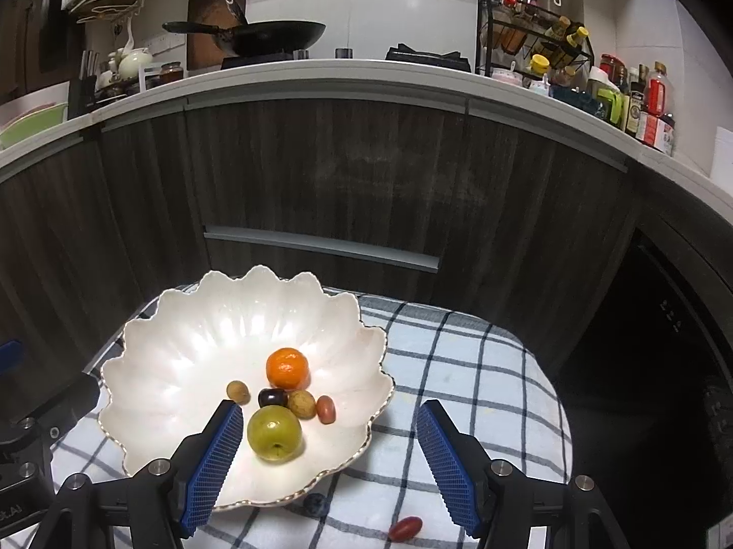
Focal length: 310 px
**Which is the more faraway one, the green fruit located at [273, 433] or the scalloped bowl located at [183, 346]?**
The scalloped bowl

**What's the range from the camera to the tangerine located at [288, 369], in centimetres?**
30.2 centimetres

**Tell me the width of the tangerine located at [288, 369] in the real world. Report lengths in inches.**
1.7 inches

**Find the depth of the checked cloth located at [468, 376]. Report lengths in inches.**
13.2 inches

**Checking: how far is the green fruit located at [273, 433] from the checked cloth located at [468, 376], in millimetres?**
229 millimetres

